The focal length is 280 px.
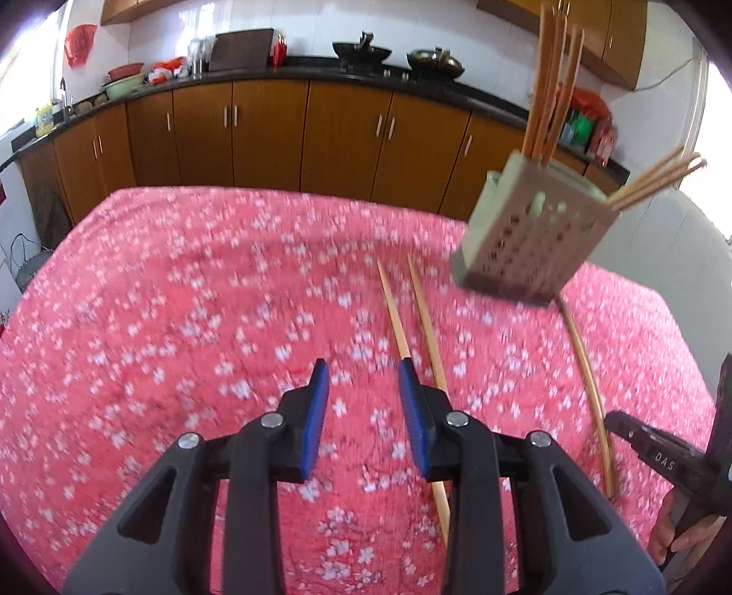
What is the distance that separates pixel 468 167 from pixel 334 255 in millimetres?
1313

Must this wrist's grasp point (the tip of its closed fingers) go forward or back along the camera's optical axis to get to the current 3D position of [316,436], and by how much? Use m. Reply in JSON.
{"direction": "back", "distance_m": 0.048}

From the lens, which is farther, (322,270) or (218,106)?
(218,106)

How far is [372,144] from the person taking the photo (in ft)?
3.99

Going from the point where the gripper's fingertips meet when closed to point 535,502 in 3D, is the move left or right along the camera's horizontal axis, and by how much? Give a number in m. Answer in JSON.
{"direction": "right", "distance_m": 0.042}

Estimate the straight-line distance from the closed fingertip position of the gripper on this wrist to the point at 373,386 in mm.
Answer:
59

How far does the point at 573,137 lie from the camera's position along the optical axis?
4.090 feet

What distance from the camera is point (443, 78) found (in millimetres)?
1126

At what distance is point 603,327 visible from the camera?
0.28m

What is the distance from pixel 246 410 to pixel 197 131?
1568mm

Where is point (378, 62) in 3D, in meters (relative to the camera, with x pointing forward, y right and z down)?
(1.073, 0.070, -1.229)

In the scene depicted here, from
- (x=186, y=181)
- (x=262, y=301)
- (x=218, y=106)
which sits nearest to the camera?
(x=262, y=301)

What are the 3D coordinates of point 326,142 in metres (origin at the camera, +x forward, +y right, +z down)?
(1.205, -0.183, -0.760)

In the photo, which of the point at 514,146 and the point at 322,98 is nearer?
the point at 322,98

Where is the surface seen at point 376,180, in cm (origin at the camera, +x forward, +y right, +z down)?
(136.0, 6.0, -61.2)

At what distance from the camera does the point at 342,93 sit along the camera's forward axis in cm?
102.1

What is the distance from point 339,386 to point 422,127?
1.32 metres

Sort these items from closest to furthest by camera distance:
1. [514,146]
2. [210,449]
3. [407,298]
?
[210,449] → [407,298] → [514,146]

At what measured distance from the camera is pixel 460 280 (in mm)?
273

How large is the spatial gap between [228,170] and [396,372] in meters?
1.53

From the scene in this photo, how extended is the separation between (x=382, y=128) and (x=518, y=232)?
119.6 centimetres

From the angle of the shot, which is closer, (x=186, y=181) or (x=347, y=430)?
(x=347, y=430)

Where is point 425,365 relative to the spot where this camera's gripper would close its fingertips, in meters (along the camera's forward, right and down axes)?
(0.072, 0.046, 0.015)

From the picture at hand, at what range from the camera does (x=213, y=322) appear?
19.2 centimetres

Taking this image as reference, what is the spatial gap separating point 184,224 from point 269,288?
0.15 meters

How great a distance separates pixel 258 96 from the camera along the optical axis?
3.303ft

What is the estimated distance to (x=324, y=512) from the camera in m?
0.12
